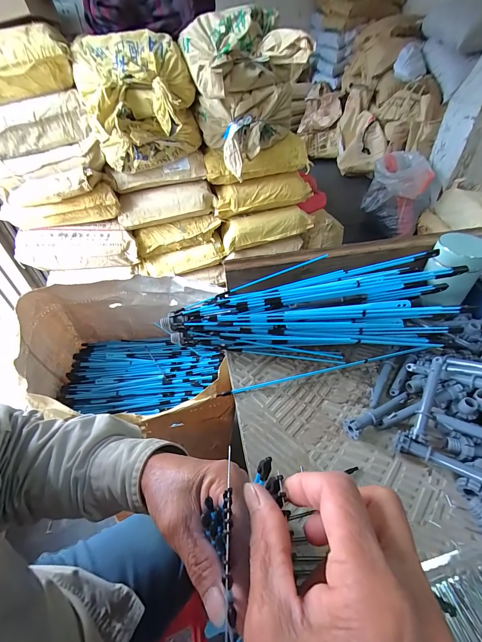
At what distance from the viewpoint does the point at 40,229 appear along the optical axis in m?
1.130

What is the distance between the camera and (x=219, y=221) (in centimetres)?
130.0

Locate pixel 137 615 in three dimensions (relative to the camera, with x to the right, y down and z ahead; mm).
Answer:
(-128, 363, 357)

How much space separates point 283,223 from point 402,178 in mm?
1008

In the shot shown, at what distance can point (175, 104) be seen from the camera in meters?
0.957

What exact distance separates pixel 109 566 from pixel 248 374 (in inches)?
12.35

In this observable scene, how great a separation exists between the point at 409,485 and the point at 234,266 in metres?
0.312

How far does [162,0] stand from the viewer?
37.00 inches

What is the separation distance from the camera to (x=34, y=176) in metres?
1.019

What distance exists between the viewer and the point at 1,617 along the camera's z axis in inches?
7.02

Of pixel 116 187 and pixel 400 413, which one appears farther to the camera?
pixel 116 187

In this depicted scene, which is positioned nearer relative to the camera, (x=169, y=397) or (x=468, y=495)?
(x=468, y=495)

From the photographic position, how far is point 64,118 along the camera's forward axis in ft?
3.155

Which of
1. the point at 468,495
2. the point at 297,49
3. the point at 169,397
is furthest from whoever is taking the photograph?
the point at 297,49

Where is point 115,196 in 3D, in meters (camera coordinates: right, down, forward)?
(-0.492, -0.487, 1.138)

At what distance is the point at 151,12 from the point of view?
3.104 ft

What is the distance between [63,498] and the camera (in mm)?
263

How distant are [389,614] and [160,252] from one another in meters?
1.351

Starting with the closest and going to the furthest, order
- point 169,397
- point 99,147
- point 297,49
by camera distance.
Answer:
point 169,397 < point 297,49 < point 99,147

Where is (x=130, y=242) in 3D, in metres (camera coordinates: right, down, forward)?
(-0.468, -0.332, 1.231)

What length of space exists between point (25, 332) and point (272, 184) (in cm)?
106.1

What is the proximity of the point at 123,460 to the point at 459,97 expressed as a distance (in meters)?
2.403

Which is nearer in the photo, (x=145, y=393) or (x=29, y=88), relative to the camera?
(x=145, y=393)
